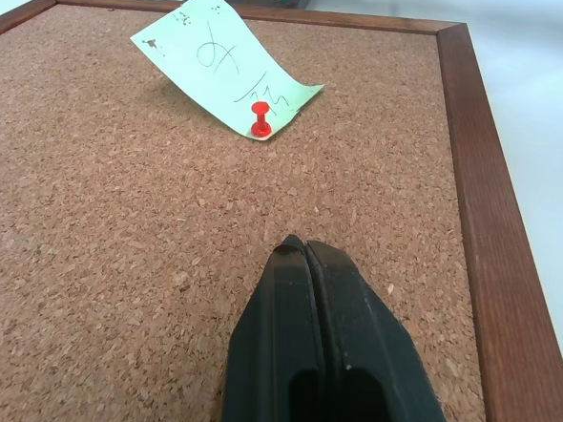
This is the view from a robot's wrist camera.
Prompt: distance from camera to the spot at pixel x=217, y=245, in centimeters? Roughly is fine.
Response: 11cm.

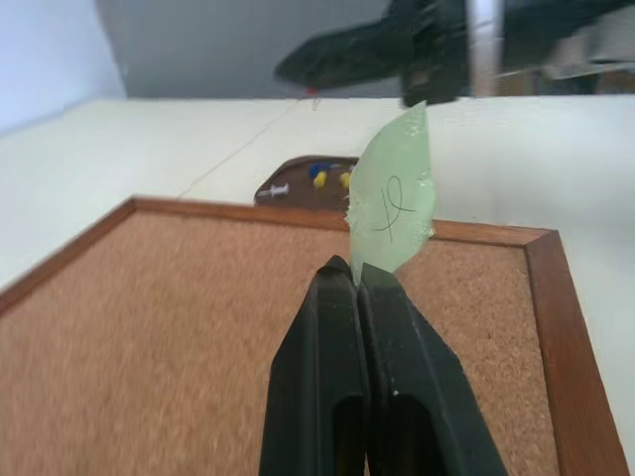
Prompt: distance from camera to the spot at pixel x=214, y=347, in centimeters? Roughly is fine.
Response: 17cm.

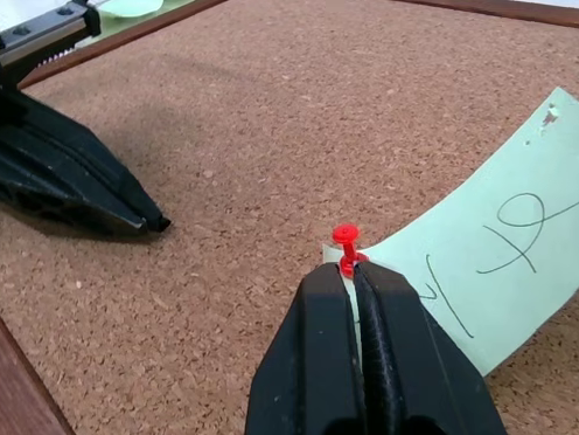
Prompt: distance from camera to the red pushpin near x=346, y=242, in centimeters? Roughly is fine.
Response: 11cm.

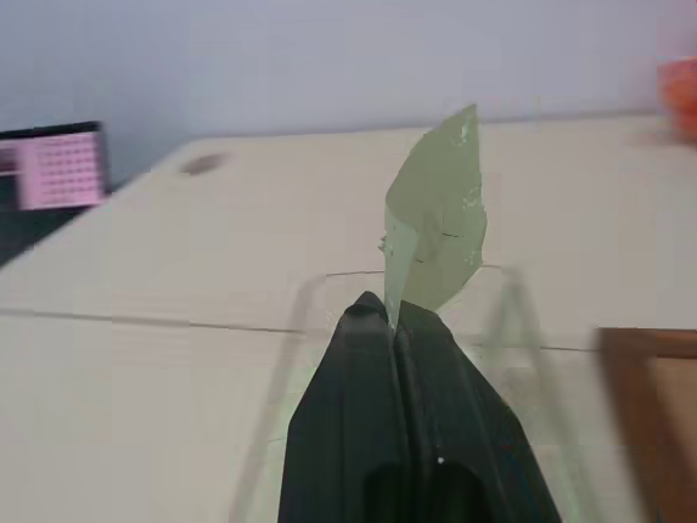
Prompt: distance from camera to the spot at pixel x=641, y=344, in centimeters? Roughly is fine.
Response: 22cm.

